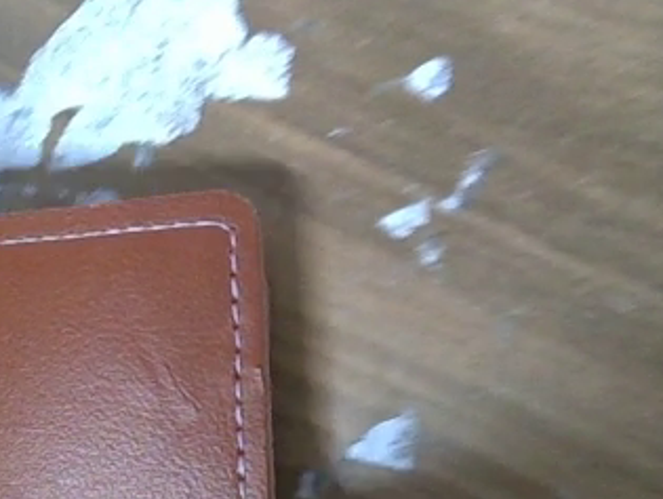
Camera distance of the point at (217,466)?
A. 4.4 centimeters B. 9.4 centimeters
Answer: B
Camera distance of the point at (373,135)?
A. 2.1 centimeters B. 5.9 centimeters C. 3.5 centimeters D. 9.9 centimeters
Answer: D
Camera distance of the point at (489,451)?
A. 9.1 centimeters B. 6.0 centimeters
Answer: A
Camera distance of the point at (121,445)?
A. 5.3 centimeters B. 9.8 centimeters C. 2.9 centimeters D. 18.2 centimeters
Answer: B
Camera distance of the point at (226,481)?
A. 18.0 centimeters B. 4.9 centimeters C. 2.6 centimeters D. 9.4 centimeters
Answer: D
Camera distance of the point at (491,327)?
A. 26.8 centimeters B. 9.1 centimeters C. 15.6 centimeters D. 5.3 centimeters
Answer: B
